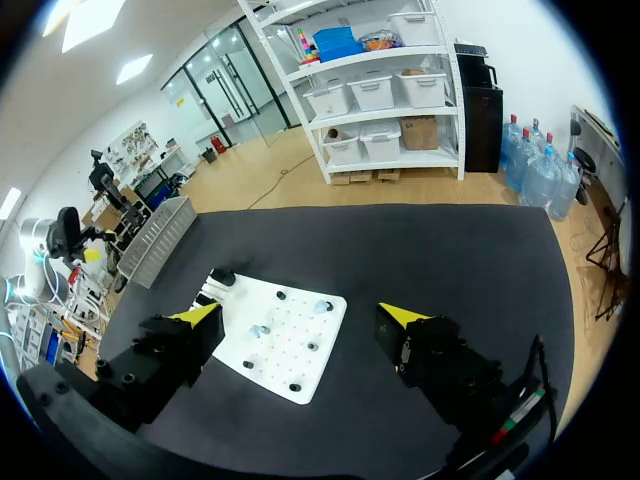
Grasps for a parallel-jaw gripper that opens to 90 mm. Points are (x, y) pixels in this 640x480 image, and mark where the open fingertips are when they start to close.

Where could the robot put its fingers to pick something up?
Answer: [[258, 321], [265, 342]]

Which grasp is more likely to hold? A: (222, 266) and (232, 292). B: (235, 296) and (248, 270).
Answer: A

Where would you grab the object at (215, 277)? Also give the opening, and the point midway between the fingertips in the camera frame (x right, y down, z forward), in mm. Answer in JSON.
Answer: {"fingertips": [[218, 291], [232, 267]], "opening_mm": 56, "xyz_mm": [-158, 90, 383]}

